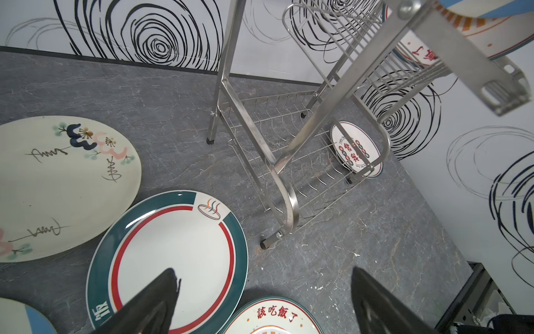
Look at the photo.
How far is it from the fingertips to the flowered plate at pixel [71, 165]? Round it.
The flowered plate at pixel [71, 165] is 35 cm away.

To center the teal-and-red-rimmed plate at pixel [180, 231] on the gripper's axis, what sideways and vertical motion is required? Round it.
To line the gripper up with the teal-and-red-rimmed plate at pixel [180, 231] in its own frame, it should move 13 cm to the left and 13 cm down.

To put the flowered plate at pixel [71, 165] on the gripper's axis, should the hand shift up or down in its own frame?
In the end effector's frame, pointing straight at the flowered plate at pixel [71, 165] requires the gripper to move down.

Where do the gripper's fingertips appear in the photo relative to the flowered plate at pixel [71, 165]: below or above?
In the photo, the gripper's fingertips are below the flowered plate at pixel [71, 165].

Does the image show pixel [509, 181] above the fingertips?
Yes.

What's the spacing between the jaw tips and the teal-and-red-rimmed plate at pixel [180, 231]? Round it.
About 25 cm from the teal-and-red-rimmed plate at pixel [180, 231].

